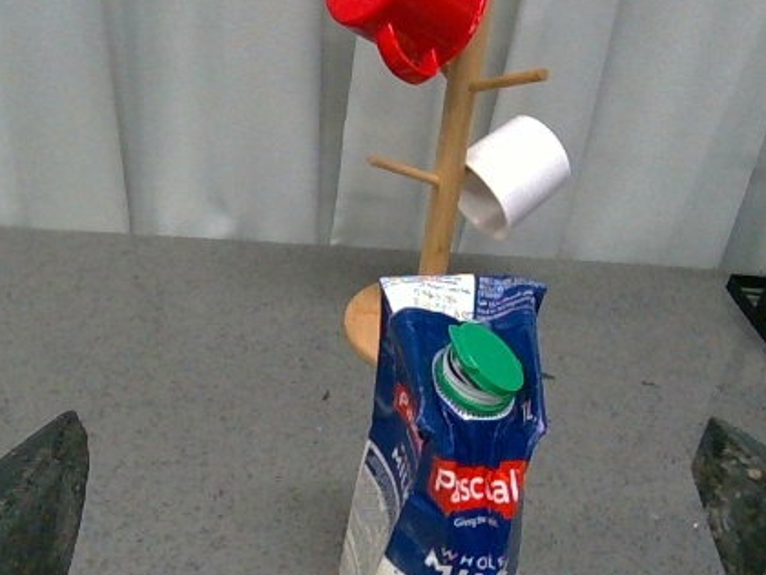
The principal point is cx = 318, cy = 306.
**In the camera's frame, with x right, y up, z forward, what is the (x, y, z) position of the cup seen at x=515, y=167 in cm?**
(13.9, 9.9, 51.5)

